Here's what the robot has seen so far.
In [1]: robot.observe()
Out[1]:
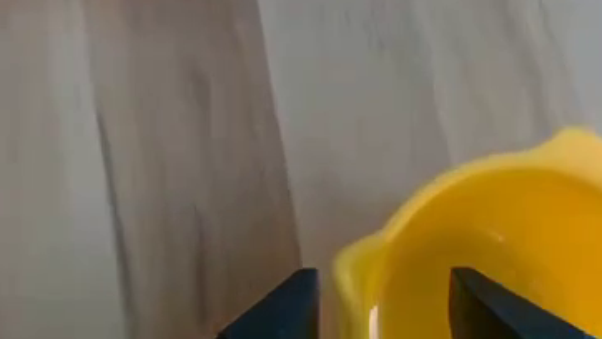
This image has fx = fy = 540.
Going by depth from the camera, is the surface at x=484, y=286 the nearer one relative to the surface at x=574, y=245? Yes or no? yes
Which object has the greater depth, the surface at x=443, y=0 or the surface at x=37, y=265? the surface at x=443, y=0
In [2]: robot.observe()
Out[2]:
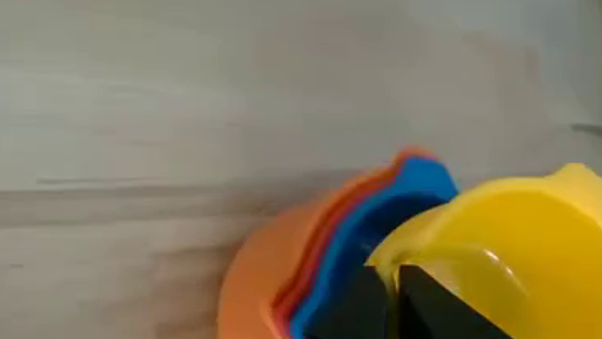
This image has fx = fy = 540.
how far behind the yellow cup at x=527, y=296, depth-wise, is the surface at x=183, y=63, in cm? around 4.9 centimetres
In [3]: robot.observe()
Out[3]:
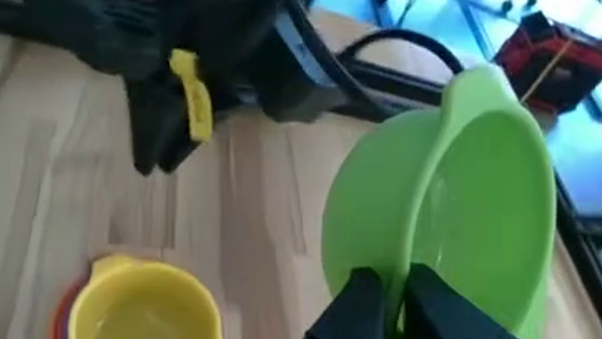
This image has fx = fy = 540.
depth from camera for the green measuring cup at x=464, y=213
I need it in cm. around 15.8 centimetres
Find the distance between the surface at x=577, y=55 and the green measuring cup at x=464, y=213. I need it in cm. around 266.7 centimetres
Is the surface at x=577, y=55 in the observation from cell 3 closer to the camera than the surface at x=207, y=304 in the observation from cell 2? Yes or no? no
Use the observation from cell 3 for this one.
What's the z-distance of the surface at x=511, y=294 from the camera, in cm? around 15.0 centimetres
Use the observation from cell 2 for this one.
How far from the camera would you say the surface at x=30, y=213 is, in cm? around 14.9 centimetres
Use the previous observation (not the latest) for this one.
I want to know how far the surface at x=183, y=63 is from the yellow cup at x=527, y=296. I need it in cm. around 12.8 centimetres
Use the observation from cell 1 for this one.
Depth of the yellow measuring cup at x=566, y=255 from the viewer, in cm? around 12.3 centimetres
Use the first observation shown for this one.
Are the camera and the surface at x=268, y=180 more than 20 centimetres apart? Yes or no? no
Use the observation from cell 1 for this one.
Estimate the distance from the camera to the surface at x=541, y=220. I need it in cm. around 11.9 centimetres
